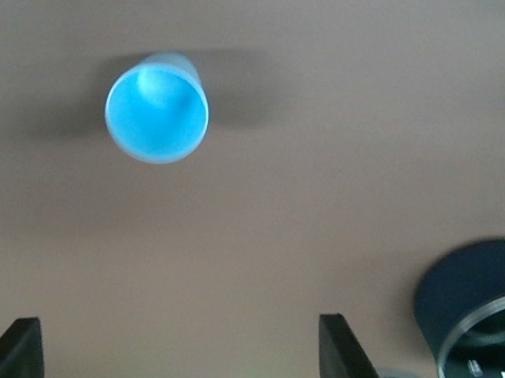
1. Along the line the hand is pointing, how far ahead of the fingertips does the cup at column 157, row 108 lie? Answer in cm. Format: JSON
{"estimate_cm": 27.4}
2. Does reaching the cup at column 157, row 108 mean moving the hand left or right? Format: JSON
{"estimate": "left"}
